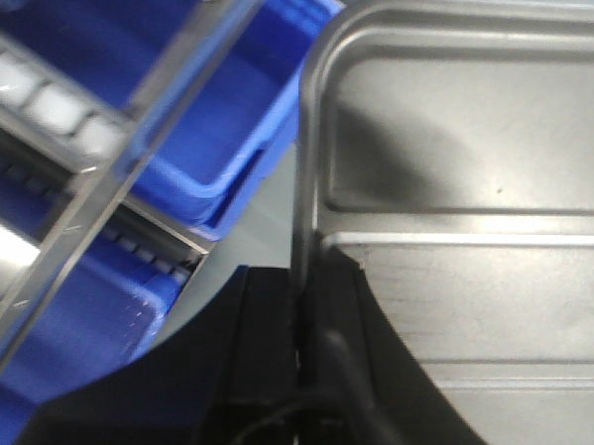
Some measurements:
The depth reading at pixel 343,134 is 0.129 m.
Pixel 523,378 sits 0.161 m from the camera.
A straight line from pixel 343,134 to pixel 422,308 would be 0.059 m long.
